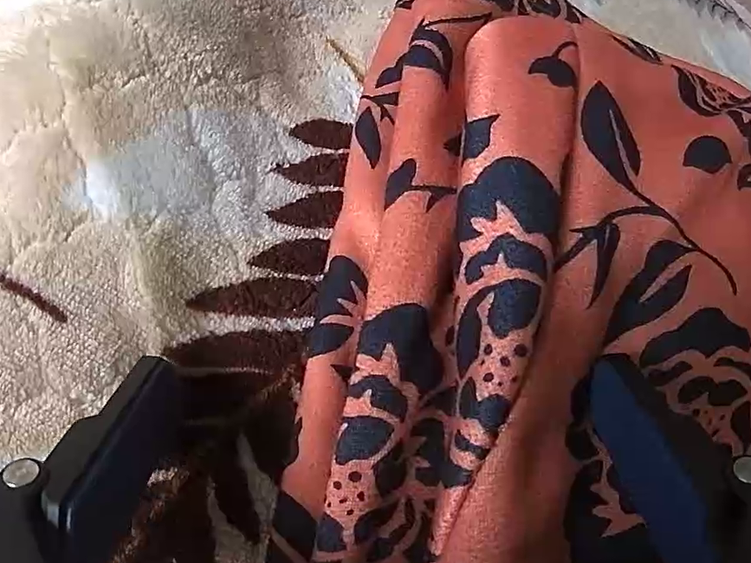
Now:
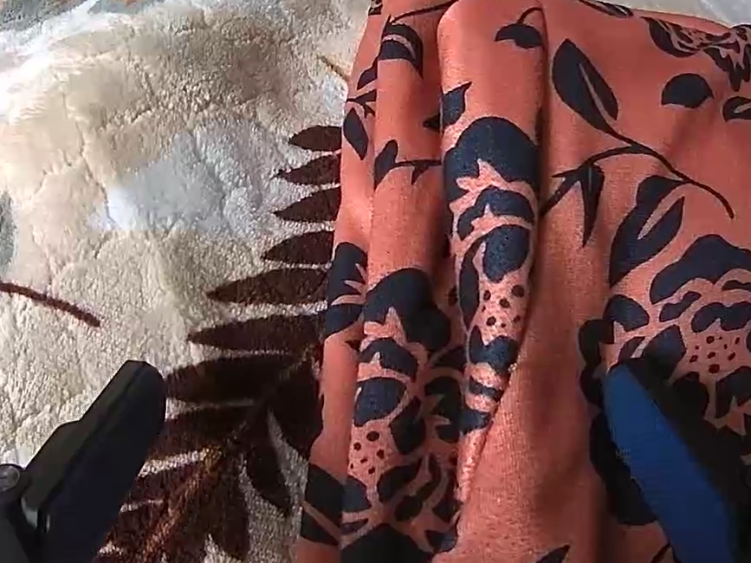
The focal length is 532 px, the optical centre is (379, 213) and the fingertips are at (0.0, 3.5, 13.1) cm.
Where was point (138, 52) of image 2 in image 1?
[138, 6]
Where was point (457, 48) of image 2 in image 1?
[489, 73]
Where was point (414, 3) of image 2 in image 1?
[450, 8]
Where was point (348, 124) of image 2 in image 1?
[360, 125]
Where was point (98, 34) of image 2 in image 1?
out of view
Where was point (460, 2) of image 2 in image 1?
[498, 21]
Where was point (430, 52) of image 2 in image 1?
[458, 67]
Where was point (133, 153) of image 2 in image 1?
[120, 124]
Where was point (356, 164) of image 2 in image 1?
[365, 172]
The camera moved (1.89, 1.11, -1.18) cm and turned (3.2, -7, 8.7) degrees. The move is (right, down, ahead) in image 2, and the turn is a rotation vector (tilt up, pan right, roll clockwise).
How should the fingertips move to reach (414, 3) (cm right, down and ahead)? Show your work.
Match in image 1: (450, 8)
Lens distortion: small
With the camera's turn undone = (450, 8) rotated by (-3.2, 7, -8.7) degrees = (485, 24)
Shift in x = 485 - 414 = 71 px
Pixels from centre = 485 - 379 = 106 px
Depth = (focal length * move right - pixels from centre * move ahead) / shift = (532 * 1.89 - 106 * (-1.18)) / 71 = (1005.48 - (-125.08)) / 71 = 1130.56 / 71 = 15.9 cm
Right of the camera: about 1.1 cm
Down from the camera: about -6.6 cm
From the fingertips = (right, down, depth) - fingertips = (1.1, -6.6, 15.9) - (0.0, 3.5, 13.1) = (1.1, -10.1, 2.8) cm
Would the fingertips close on that exact spot? no
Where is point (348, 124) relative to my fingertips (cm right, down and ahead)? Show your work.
Match in image 1: (360, 125)
Lens distortion: small
With the camera's turn undone = (360, 125) rotated by (-3.2, 7, -8.7) degrees = (414, 154)
Shift in x = 414 - 348 = 66 px
Pixels from centre = 414 - 379 = 35 px
Depth = (focal length * move right - pixels from centre * move ahead) / shift = (532 * 1.89 - 35 * (-1.18)) / 66 = (1005.48 - (-41.3)) / 66 = 1046.78 / 66 = 15.9 cm
Right of the camera = (x - centre x) * depth / focal length = (348 - 379) * 15.9 / 532 = -0.9 cm
Down from the camera = (y - centre y) * depth / focal length = (124 - 213) * 15.9 / 532 = -2.7 cm
From the fingertips = (right, down, depth) - fingertips = (-0.9, -2.7, 15.9) - (0.0, 3.5, 13.1) = (-0.9, -6.2, 2.8) cm
Would the fingertips close on that exact spot? no
